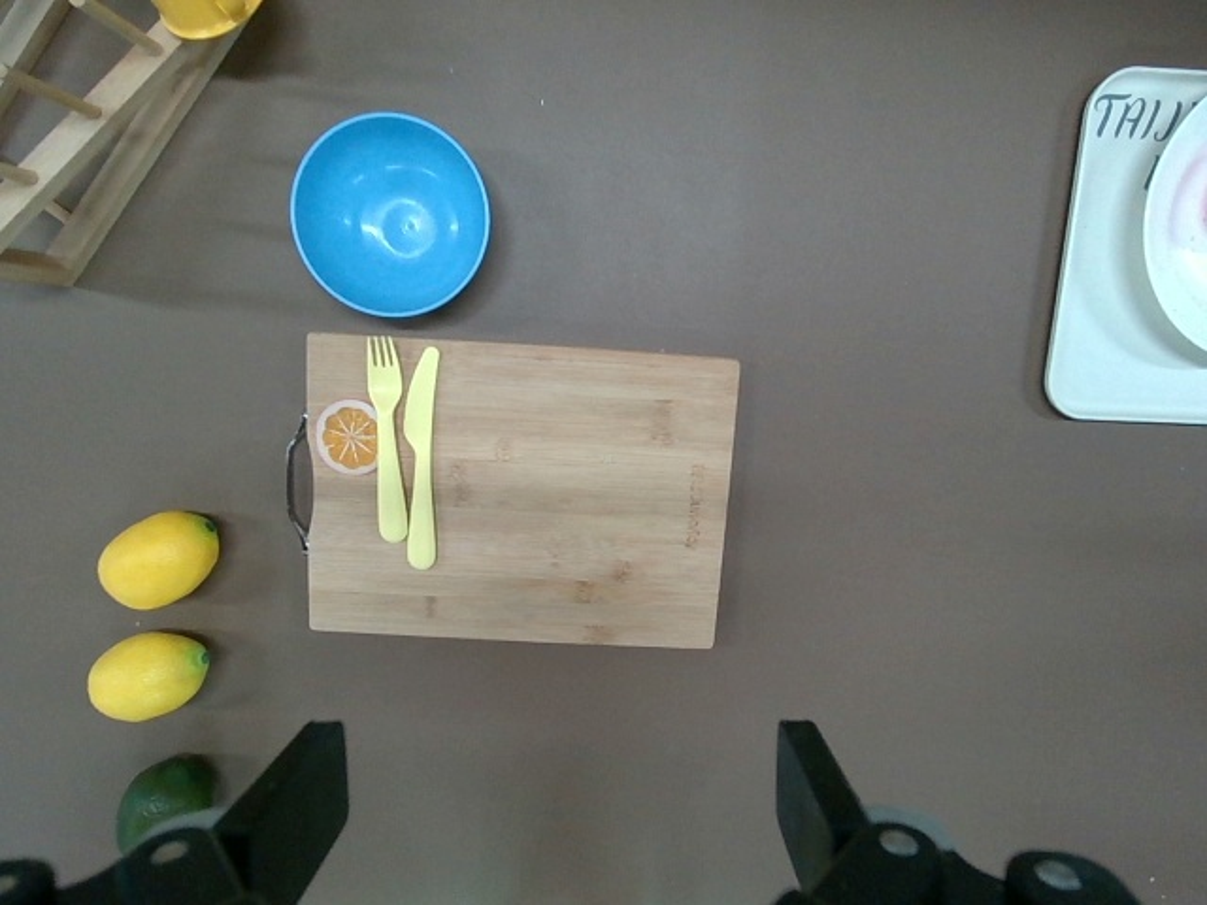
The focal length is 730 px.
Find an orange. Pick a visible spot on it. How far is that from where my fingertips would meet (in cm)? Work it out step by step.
Where the fingertips would meet: at (563, 737), depth ≈ 16.4 cm
Orange: at (346, 432), depth ≈ 55.8 cm
Forward = object depth - fingertip depth = 55.8 - 16.4 = 39.4 cm
Right of the fingertips ≈ -19.1 cm
Down from the fingertips ≈ -8.4 cm
Total distance = √(forward² + right² + down²) = √(39.4² + (-19.1)² + (-8.4)²) = 44.6 cm
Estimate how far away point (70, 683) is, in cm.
59.8
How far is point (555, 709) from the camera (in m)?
0.618
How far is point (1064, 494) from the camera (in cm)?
60.6
